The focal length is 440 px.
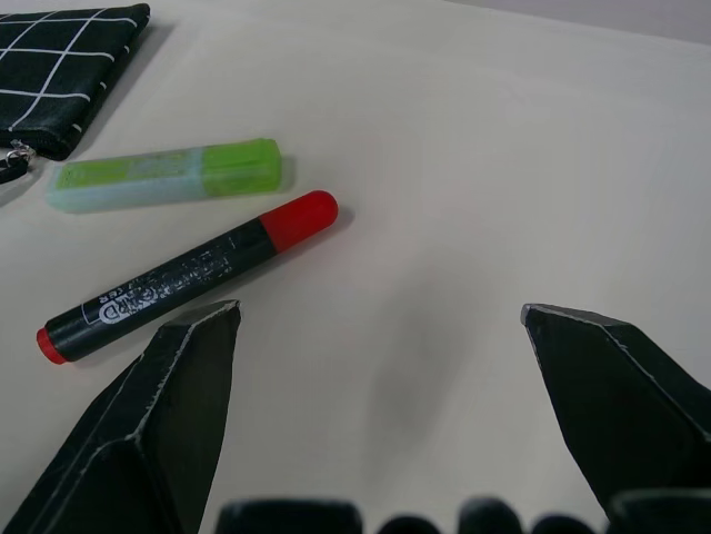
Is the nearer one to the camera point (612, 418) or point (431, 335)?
point (612, 418)

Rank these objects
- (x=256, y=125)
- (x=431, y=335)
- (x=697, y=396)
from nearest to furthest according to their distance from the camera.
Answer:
(x=697, y=396) → (x=431, y=335) → (x=256, y=125)

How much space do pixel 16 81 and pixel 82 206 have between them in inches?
4.43

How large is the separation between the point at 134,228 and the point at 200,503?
0.17m

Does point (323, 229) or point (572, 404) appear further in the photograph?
point (323, 229)

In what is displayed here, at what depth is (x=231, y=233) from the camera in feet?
0.62

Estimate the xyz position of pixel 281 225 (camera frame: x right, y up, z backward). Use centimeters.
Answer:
(-2.9, 1.8, -18.9)

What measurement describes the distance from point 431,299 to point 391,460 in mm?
64

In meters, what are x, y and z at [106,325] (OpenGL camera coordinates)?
(-0.096, -0.023, -0.172)

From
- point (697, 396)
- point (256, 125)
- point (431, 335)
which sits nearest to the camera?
point (697, 396)

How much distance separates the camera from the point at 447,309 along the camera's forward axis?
0.17m

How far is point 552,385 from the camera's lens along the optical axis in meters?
0.09

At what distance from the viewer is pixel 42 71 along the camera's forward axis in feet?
0.85

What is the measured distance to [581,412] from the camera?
0.08m

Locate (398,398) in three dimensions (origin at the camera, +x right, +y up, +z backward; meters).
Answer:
(0.017, -0.048, -0.158)

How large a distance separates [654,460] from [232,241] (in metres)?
0.16

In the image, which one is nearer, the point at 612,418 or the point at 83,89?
the point at 612,418

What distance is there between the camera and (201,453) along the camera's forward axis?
72 millimetres

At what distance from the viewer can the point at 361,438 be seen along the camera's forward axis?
151mm

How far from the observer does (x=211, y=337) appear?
0.272ft

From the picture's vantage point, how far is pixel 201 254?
7.23 inches

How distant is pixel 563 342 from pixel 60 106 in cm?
27.9

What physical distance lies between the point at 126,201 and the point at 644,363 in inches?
8.52
